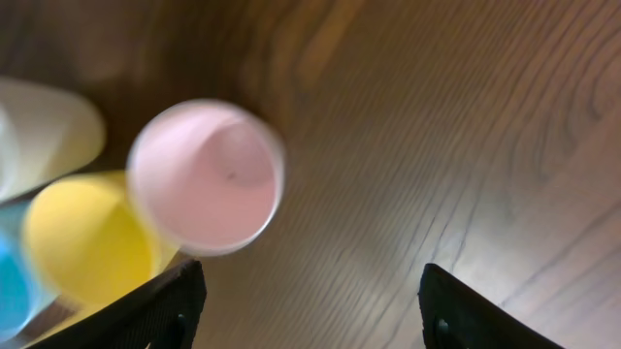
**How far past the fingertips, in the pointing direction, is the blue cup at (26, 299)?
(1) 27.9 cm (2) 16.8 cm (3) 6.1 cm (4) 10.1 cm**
3

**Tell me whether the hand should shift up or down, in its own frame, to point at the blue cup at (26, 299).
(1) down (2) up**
1

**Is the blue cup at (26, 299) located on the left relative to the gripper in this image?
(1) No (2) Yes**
2

